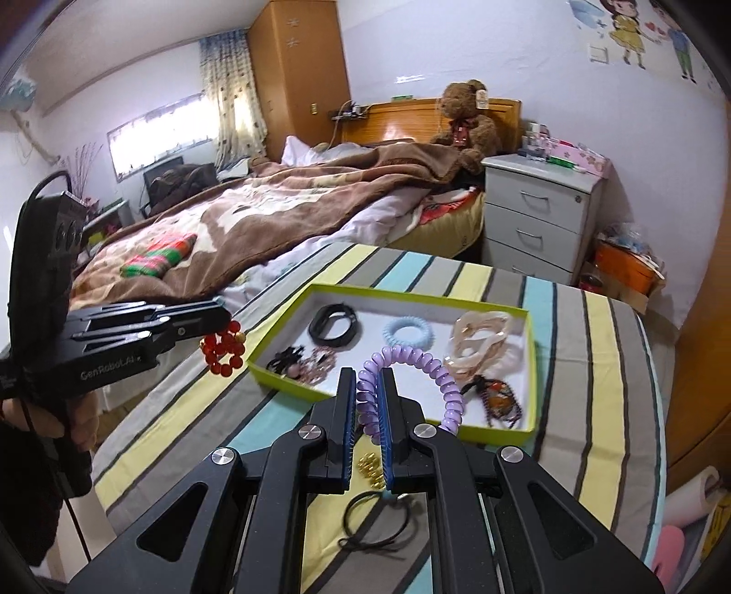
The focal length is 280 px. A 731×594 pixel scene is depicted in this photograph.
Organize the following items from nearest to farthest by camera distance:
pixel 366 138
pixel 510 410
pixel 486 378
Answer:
pixel 510 410 < pixel 486 378 < pixel 366 138

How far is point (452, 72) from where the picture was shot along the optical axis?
1.11 meters

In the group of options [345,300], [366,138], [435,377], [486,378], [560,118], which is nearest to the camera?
[435,377]

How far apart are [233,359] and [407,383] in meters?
0.16

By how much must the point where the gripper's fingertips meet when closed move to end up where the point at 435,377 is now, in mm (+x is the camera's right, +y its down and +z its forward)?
(34, -2, 4)

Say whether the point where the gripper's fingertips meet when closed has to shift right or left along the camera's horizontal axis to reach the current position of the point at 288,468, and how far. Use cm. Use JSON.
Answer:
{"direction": "left", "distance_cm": 2.1}

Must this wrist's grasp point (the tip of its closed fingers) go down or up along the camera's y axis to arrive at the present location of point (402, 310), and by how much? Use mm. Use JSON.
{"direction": "up", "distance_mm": 32}

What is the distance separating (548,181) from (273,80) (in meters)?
2.15

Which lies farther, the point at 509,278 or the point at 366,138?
the point at 366,138

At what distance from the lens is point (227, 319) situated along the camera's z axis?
0.590 ft

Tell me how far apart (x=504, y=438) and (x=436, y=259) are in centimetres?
31.9

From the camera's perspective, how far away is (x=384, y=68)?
1.43 meters

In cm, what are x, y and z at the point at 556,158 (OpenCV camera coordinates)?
(73.6, -56.8, 77.6)

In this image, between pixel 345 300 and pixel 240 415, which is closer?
pixel 240 415

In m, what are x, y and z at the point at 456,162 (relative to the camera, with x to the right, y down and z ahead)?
(0.370, -0.576, 0.979)

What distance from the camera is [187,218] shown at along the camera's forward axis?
123.6 cm

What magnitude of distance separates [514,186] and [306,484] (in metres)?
0.99

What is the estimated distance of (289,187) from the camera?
1297 millimetres

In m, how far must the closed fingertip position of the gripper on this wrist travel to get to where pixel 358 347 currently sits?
0.18

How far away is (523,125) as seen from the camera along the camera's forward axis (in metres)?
0.95

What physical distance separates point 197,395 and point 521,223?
3.293 ft

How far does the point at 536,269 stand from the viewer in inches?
34.01

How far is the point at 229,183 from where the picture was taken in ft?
5.33

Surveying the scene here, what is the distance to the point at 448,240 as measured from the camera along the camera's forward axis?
92.5 cm

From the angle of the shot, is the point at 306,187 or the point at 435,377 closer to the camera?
the point at 435,377

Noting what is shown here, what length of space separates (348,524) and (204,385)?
230mm

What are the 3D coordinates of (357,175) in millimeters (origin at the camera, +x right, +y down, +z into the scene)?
(-27, -534, 1056)
